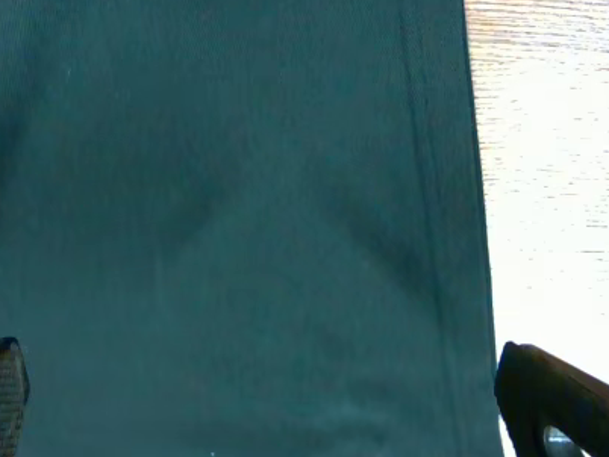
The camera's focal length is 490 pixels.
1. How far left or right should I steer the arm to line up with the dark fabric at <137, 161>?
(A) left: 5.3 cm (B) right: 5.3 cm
(A) left: 5.3 cm
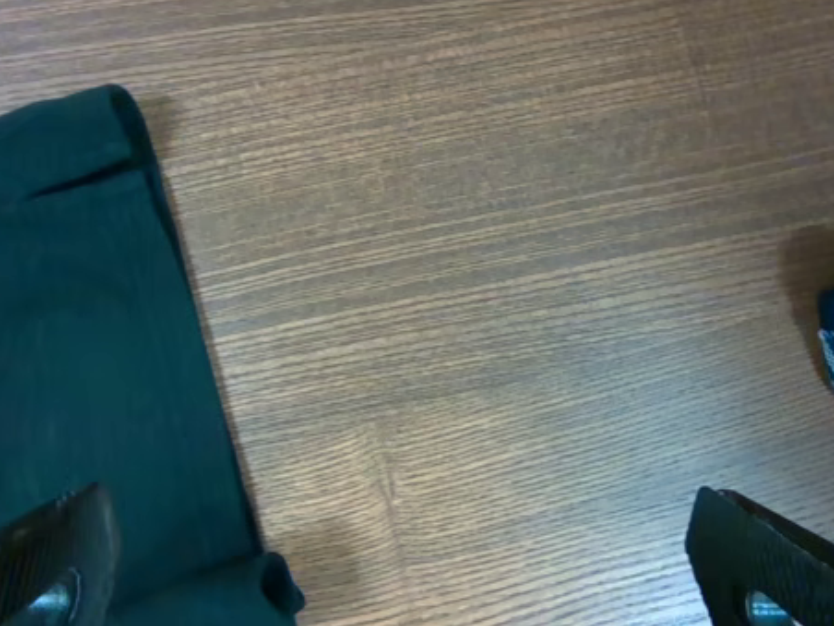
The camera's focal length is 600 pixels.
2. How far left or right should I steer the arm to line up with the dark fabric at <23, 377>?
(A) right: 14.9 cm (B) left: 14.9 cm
(B) left: 14.9 cm
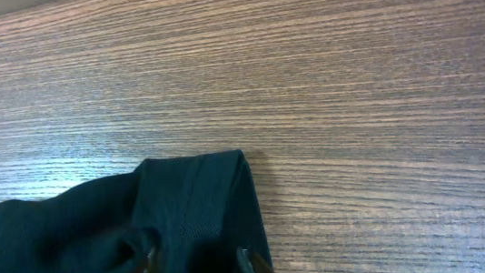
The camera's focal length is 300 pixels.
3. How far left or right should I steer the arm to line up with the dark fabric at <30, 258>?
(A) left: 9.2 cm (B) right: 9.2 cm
(A) left: 9.2 cm
